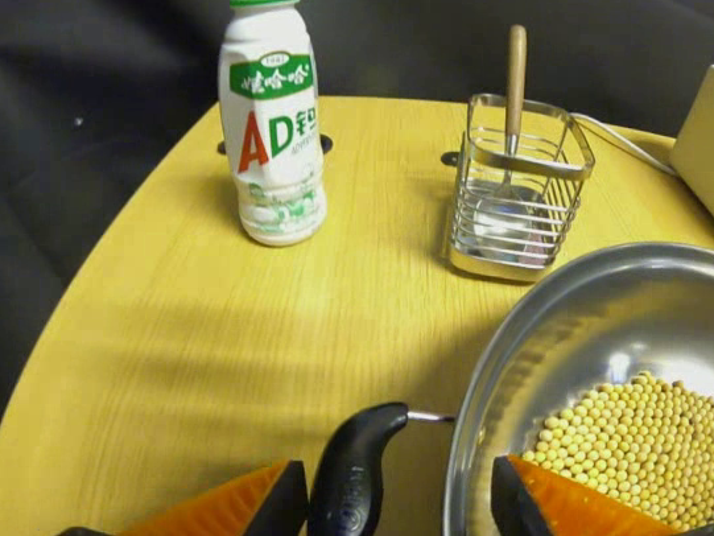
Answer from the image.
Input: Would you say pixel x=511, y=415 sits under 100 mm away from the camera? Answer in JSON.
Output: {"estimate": false}
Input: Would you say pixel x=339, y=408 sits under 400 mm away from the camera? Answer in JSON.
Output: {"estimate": true}
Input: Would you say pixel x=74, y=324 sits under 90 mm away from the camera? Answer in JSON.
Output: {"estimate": false}
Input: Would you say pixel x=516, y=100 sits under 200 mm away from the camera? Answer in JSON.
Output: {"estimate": false}
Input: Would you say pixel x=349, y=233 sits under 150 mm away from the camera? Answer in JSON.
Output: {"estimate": false}
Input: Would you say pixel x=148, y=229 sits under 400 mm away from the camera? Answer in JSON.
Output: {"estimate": true}
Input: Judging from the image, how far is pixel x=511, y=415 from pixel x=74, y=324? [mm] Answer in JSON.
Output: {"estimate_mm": 264}
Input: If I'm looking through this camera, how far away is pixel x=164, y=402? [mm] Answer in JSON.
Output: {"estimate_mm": 197}
